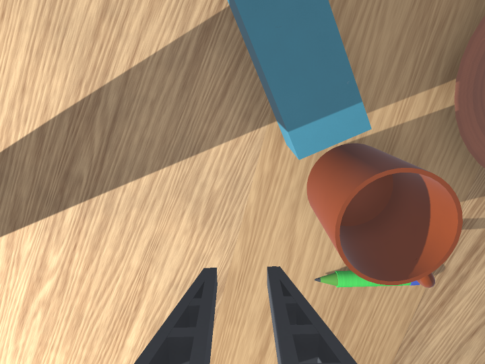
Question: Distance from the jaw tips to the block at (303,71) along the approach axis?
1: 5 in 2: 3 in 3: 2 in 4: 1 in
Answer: 1

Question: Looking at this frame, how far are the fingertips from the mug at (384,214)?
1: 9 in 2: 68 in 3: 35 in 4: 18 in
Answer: 1

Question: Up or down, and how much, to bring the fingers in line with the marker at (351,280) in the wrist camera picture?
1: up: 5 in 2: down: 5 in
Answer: 2

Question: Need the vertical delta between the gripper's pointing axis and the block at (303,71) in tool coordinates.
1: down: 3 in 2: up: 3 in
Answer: 2

